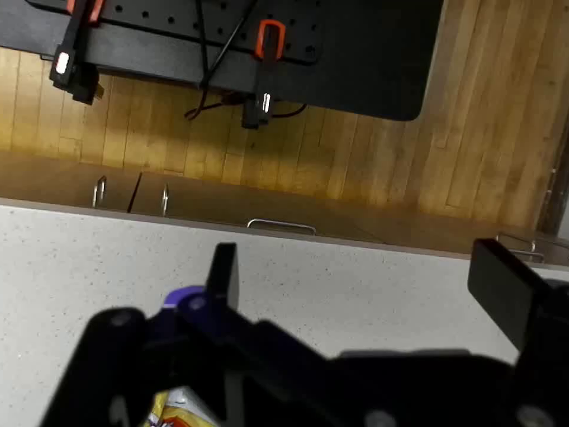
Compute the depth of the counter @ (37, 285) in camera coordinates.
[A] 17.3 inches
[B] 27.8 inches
A
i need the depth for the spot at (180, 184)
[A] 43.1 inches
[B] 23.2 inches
A
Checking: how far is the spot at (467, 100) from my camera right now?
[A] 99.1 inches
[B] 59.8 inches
B
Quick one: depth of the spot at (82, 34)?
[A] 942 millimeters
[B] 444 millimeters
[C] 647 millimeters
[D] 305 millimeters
B
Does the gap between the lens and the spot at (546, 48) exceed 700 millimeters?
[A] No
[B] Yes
B
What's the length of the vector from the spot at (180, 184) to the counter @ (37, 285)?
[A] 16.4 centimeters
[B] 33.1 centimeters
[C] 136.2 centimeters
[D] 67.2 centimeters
D
